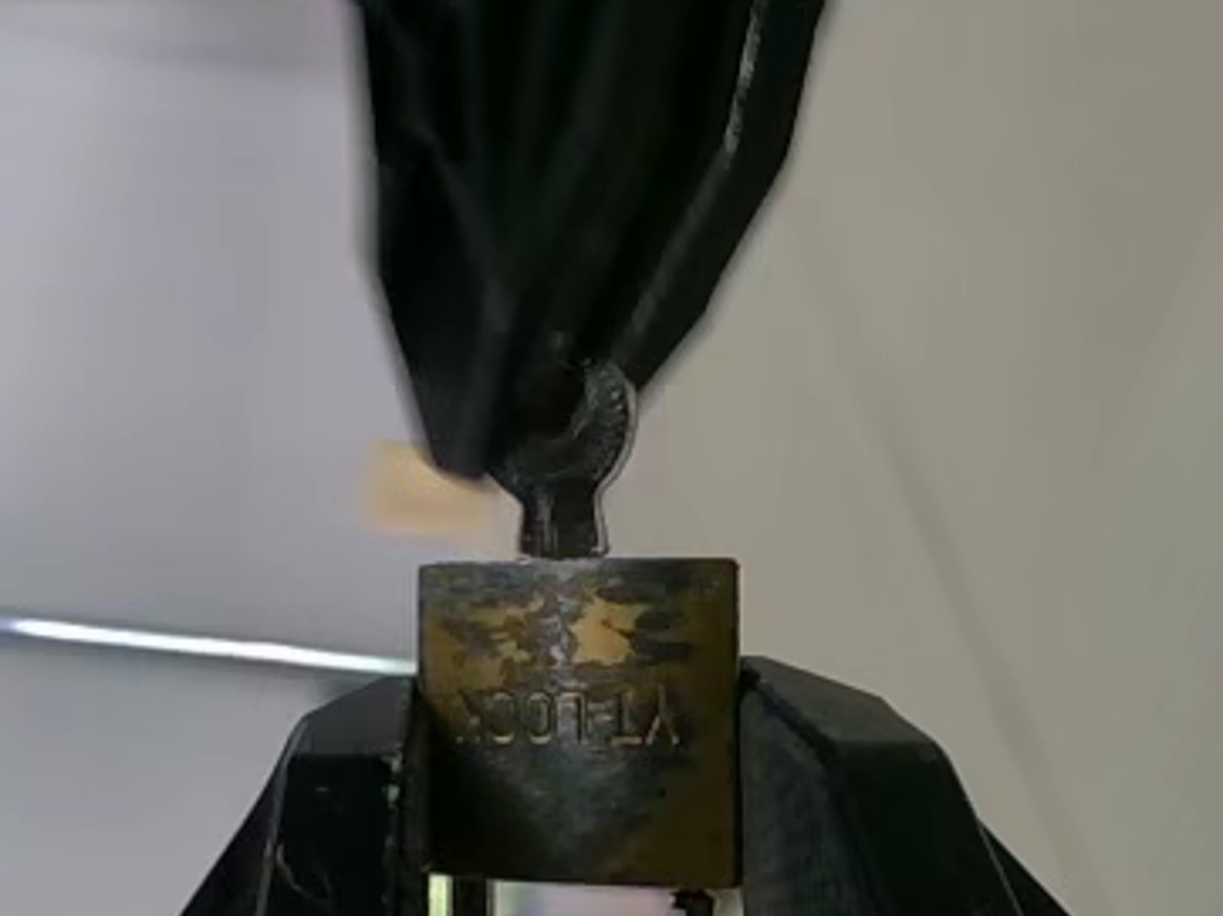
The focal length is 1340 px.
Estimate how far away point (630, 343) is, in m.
0.093
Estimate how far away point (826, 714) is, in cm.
8.5
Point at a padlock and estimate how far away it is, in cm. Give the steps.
Location: (572, 677)
Opposite edges: (579, 559), (579, 883)
Apparent size = 883 - 559 = 324 px
Physical size: about 2.3 cm
Distance = focal length * physical size / apparent size = 1340 * 2.3 / 324 = 9.5 cm
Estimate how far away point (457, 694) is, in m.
0.097
